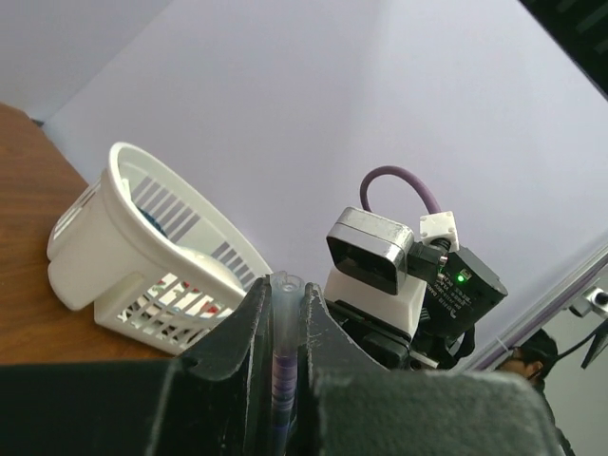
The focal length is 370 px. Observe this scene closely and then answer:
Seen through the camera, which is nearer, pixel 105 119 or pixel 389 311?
pixel 389 311

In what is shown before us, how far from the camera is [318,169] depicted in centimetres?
80.2

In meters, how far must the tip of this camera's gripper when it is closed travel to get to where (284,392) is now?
0.041

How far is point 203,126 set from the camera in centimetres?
81.7

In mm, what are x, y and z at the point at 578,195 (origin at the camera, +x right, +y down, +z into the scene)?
(557, -75, 761)

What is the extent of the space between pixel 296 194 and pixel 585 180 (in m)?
0.603

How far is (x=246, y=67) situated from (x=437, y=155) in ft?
1.491

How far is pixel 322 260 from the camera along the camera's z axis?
31.77 inches

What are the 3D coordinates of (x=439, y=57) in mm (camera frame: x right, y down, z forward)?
(273, -367, 776)

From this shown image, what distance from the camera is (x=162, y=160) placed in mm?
824

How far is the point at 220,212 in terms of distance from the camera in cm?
82.0

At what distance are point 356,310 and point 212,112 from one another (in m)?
0.715

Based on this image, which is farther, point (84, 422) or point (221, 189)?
point (221, 189)

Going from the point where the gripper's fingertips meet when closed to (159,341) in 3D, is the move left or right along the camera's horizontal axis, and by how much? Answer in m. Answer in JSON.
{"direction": "left", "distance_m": 0.208}

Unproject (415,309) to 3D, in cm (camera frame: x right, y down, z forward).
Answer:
(6.0, 4.4, 21.0)

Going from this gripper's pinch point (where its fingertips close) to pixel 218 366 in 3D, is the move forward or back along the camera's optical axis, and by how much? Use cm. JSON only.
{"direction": "back", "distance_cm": 7.7}

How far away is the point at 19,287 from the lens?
1.383 feet

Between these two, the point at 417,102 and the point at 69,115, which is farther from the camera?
the point at 69,115

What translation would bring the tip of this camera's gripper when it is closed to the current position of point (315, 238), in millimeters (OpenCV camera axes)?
(21, -7, 659)

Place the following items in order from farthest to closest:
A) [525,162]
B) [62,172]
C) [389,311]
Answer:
1. [525,162]
2. [62,172]
3. [389,311]

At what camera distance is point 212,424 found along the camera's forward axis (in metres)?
0.062

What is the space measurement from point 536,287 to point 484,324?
0.439ft

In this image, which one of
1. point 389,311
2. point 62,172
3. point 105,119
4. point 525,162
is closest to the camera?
point 389,311

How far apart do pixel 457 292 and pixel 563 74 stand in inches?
29.92

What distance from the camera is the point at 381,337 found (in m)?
0.206

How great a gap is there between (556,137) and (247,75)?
0.667 m

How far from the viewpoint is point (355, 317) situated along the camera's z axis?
21.6 cm
